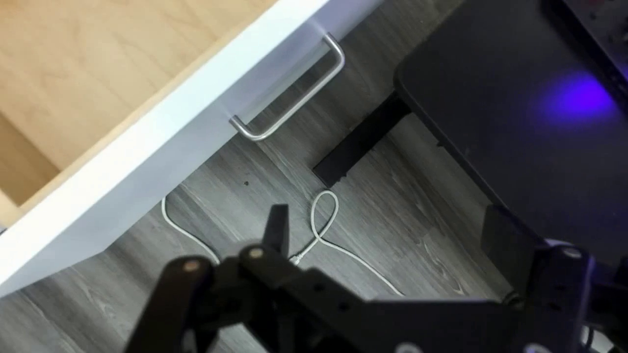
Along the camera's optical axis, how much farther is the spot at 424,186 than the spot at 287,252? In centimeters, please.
Subtracting the depth of the spot at 287,252 from that of the spot at 424,186 gives 91.2 centimeters.
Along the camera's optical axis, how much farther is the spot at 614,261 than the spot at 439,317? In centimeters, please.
Subtracting the depth of the spot at 439,317 from that of the spot at 614,261 gives 23.0 centimeters.
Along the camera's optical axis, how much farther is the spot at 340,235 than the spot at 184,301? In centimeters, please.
Subtracting the depth of the spot at 184,301 from that of the spot at 340,235 gives 92.6 centimeters.
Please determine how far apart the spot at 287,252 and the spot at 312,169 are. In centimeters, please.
The spot at 287,252 and the spot at 312,169 are 85.9 centimeters apart.
